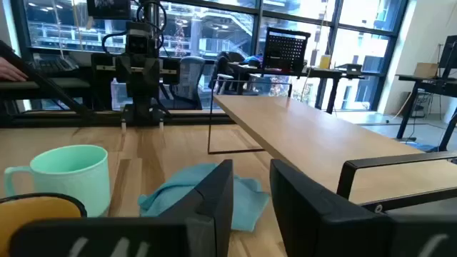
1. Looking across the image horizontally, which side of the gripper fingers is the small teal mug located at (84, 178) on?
left
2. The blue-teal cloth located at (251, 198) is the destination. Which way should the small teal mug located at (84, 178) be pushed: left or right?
right
